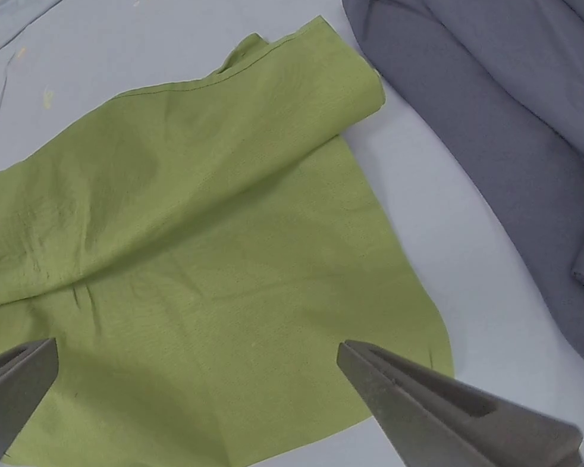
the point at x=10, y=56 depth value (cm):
36.2
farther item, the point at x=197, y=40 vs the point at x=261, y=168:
point at x=197, y=40
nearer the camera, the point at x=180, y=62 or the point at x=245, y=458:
point at x=245, y=458
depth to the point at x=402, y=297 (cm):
16.8
